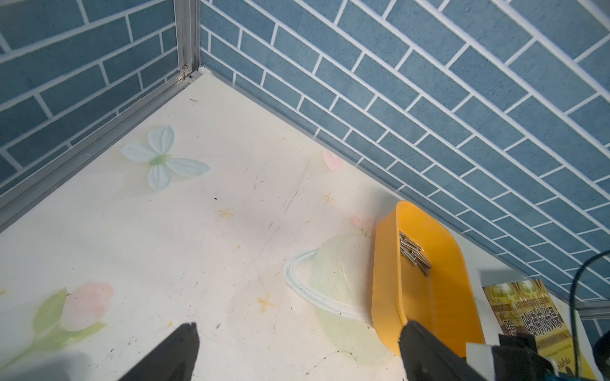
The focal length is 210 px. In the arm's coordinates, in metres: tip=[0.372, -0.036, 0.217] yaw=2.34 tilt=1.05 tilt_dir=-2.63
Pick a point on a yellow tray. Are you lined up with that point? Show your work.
Yellow tray: pixel (435, 299)
Where the gripper would land if lowered straight down: (228, 333)
Offset right in the picture ~ 0.375 m
Offset up in the picture ~ 0.053 m
Picture right, in the arm's axes = (cos(yaw), sin(yaw)) = (cos(2.34), sin(2.34)) = (-0.696, 0.718)
Picture up, in the arm's axes = (-sin(yaw), cos(yaw)) = (-0.718, -0.696)
Move = offset right * picture right + offset up * picture up = 0.375 * (-0.696, 0.718) + 0.053 * (-0.718, -0.696) = (-0.299, 0.232) m
New position = tip + move = (0.372, -0.036) + (-0.299, 0.232) = (0.073, 0.196) m
Length of the move = sqrt((-0.299)**2 + 0.232**2) = 0.378 m
Lined up (within 0.02 m)? 0.378 >= 0.02, so no
